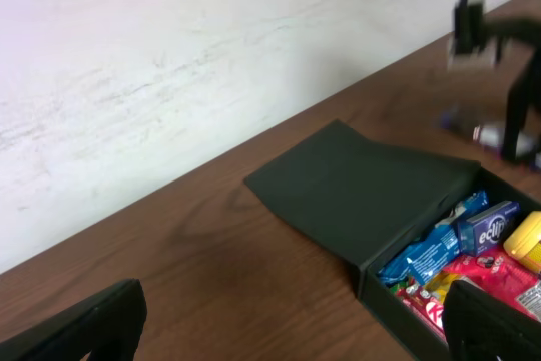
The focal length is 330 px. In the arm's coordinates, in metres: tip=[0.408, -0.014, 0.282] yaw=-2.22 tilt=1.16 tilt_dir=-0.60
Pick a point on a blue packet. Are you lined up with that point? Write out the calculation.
Blue packet: at (425, 256)
Spot straight below the gripper: below the image
Error right in the image ≈ 0.123 m
Error up in the image ≈ 0.131 m
Image right, in the arm's axes = (cos(yaw), sin(yaw)) = (cos(-2.22), sin(-2.22)) = (-0.605, -0.797)
Image up, in the arm's axes = (-sin(yaw), cos(yaw)) = (0.797, -0.605)
Move = error right · image right + error up · image up = 0.123 · (-0.605, -0.797) + 0.131 · (0.797, -0.605) = (0.030, -0.177) m
Target = tip + move = (0.408, -0.014) + (0.030, -0.177) = (0.438, -0.191) m
Length of the move = √(0.030² + (-0.177)²) = 0.180 m
Lined up (within 0.02 m)? 0.180 ≥ 0.02, so no
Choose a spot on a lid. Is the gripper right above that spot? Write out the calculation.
Lid: at (527, 235)
Spot straight below the gripper: below the image
Error right in the image ≈ 0.217 m
Error up in the image ≈ 0.133 m
Image right, in the arm's axes = (cos(yaw), sin(yaw)) = (cos(-2.22), sin(-2.22)) = (-0.605, -0.797)
Image up, in the arm's axes = (-sin(yaw), cos(yaw)) = (0.797, -0.605)
Move = error right · image right + error up · image up = 0.217 · (-0.605, -0.797) + 0.133 · (0.797, -0.605) = (-0.025, -0.253) m
Target = tip + move = (0.408, -0.014) + (-0.025, -0.253) = (0.383, -0.267) m
Length of the move = √((-0.025)² + (-0.253)²) = 0.254 m
Lined up (within 0.02 m)? 0.254 ≥ 0.02, so no
